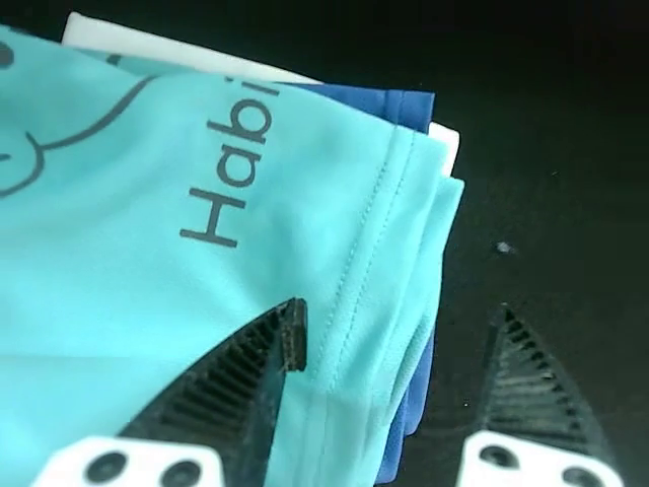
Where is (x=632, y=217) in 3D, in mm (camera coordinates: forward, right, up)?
(289, 195, 12)

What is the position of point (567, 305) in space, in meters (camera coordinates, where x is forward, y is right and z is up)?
(0.271, 0.145, -0.040)

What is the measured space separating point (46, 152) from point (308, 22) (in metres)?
0.158

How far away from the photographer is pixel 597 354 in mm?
275

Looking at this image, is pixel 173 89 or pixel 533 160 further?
pixel 533 160

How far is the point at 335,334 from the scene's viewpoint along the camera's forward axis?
14.7 centimetres

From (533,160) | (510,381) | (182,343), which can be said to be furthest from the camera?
(533,160)

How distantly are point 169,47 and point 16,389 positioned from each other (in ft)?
0.460

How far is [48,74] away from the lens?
0.452 feet

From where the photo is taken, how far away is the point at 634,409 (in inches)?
10.99

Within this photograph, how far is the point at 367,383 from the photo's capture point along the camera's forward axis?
0.146 metres

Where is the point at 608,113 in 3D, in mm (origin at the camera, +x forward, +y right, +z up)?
(290, 182, 78)

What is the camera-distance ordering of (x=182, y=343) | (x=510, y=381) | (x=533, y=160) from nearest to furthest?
(x=510, y=381), (x=182, y=343), (x=533, y=160)

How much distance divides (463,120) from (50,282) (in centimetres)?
22.1

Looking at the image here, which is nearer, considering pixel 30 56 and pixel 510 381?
pixel 510 381

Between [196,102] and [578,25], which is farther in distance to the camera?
[578,25]

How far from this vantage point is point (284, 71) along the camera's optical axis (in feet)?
0.764

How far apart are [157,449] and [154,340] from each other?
0.063 metres

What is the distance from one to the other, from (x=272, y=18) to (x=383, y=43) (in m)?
0.062

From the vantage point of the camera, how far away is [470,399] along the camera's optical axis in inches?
9.82

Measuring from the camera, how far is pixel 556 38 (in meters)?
0.284

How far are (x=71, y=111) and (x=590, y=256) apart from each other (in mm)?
279

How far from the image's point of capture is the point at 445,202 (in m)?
0.158
